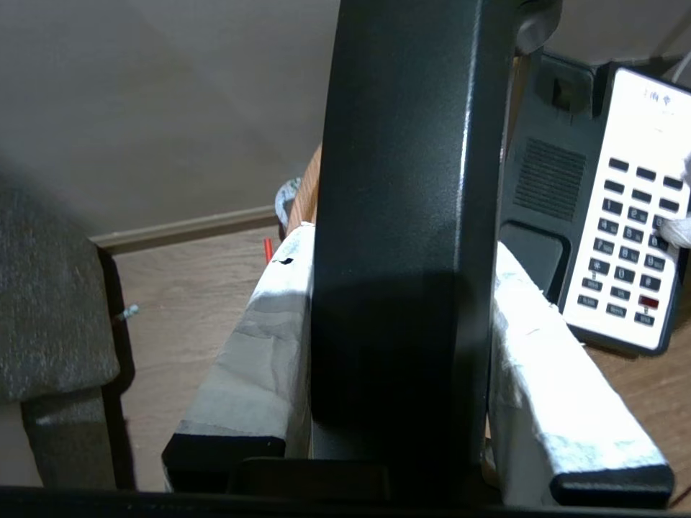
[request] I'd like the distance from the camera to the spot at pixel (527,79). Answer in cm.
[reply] The camera is separated from the spot at pixel (527,79) by 34 centimetres.
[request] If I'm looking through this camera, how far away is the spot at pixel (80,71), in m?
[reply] In this image, the depth of the spot at pixel (80,71) is roughly 0.44 metres.
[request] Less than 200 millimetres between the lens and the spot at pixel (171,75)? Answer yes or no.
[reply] no
